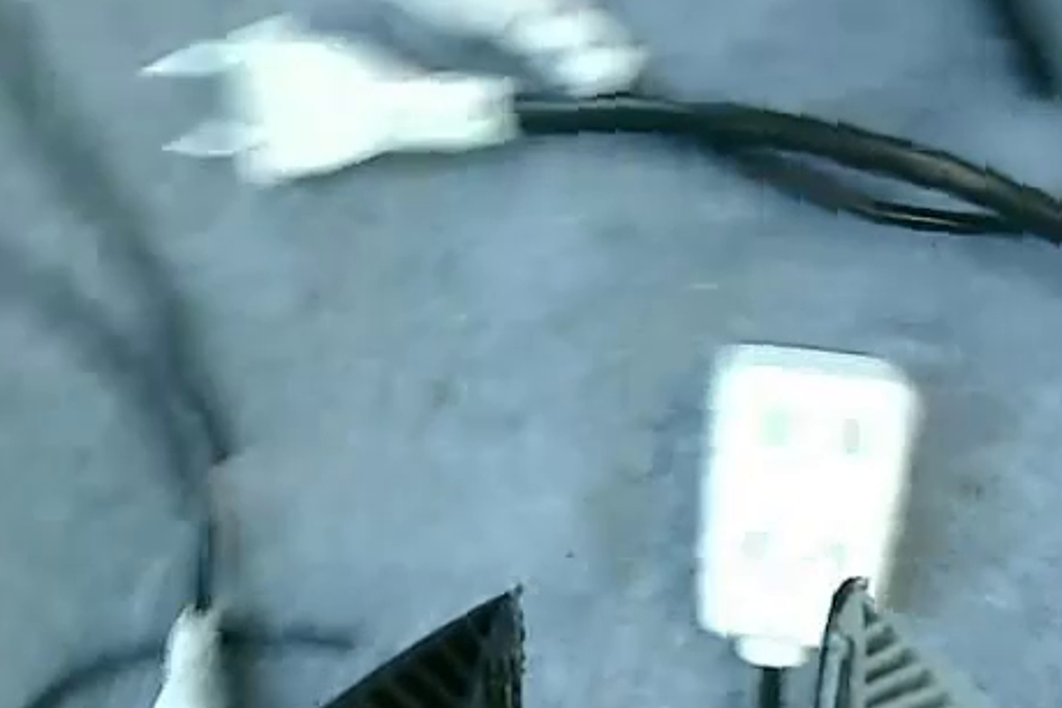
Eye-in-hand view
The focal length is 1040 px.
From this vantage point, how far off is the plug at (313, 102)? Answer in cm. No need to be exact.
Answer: 16 centimetres
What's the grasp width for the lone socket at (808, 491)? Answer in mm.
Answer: 33 millimetres
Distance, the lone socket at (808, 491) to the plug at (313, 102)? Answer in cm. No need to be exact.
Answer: 10 centimetres
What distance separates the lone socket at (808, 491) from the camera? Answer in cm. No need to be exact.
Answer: 17 centimetres
